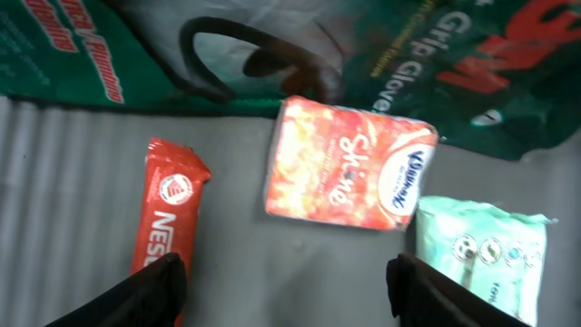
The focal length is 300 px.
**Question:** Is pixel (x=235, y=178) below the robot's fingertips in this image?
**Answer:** Nope

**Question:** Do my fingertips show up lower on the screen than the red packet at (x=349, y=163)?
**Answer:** Yep

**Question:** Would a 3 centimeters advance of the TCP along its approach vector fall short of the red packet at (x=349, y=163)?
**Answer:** Yep

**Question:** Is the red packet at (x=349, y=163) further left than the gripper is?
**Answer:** Nope

